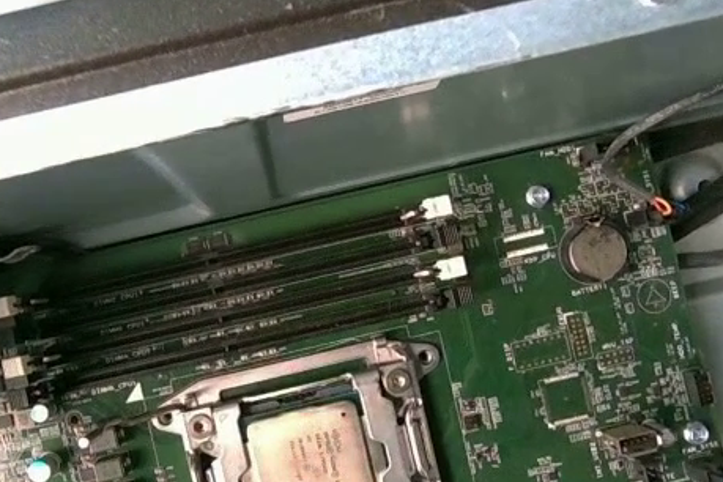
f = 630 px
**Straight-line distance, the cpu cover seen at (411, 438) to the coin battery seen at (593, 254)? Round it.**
About 4 inches.

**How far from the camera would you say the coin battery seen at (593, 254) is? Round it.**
About 8 inches.

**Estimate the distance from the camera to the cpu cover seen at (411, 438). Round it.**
About 8 inches.

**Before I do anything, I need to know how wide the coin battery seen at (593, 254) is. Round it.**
About 1 inch.

